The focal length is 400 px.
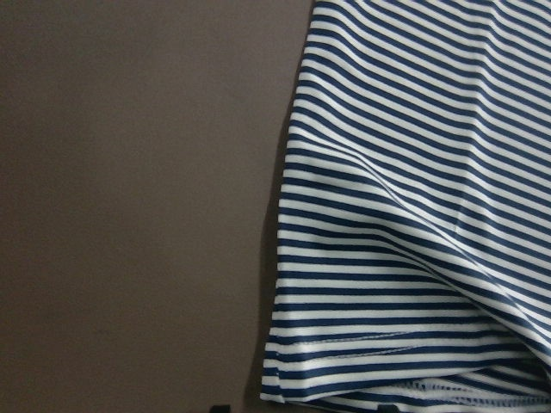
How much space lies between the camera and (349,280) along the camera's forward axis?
202mm

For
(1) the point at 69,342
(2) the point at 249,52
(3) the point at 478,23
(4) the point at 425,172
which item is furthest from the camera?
(3) the point at 478,23

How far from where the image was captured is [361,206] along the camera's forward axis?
0.203 metres

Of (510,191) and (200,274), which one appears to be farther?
(510,191)

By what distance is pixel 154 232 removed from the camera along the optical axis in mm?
191

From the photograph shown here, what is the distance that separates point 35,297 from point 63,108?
0.089 metres

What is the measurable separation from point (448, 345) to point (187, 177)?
0.157 meters

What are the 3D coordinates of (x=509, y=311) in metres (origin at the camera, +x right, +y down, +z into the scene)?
(0.119, 0.052, 0.203)

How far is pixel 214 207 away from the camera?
0.197 metres

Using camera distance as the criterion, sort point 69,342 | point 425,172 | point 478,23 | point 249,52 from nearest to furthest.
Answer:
point 69,342 → point 249,52 → point 425,172 → point 478,23

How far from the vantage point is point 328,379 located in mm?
189

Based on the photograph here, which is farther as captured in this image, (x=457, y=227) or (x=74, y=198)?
(x=457, y=227)

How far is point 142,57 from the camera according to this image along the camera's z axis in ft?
0.659

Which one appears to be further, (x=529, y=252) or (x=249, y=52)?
(x=529, y=252)

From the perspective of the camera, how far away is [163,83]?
201 mm

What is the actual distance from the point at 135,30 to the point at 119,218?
96 mm

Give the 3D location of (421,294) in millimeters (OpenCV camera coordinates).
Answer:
(75, 45, 208)

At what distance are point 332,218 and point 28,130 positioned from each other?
0.497ft

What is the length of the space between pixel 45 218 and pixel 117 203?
3.3cm

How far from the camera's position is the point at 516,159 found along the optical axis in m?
0.251

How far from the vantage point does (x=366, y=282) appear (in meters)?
0.203

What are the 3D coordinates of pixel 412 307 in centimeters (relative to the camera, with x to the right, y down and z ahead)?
(7.0, 5.1, 20.5)

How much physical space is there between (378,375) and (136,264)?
12.7 centimetres
